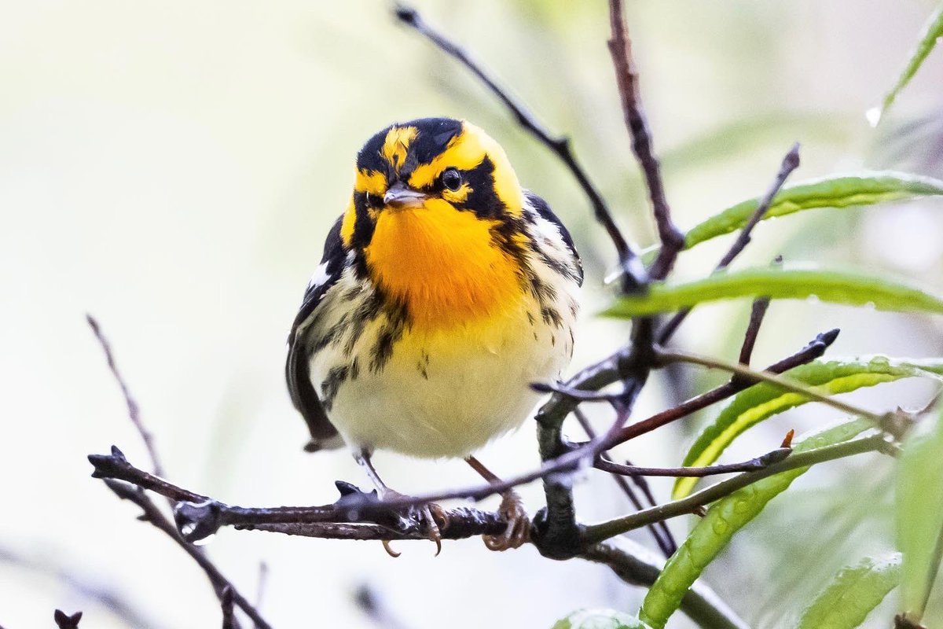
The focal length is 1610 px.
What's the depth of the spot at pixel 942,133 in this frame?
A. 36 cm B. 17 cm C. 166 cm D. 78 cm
A

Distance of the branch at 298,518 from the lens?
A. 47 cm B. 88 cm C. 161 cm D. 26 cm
D

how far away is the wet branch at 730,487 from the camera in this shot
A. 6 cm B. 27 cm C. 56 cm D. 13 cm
B

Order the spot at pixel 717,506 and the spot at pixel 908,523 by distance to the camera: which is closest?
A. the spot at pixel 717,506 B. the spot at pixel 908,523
B

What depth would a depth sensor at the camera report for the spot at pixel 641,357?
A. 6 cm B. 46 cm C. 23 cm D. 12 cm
C

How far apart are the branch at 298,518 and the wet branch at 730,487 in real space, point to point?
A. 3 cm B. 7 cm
B

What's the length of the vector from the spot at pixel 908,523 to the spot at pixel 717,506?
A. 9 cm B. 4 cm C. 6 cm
C

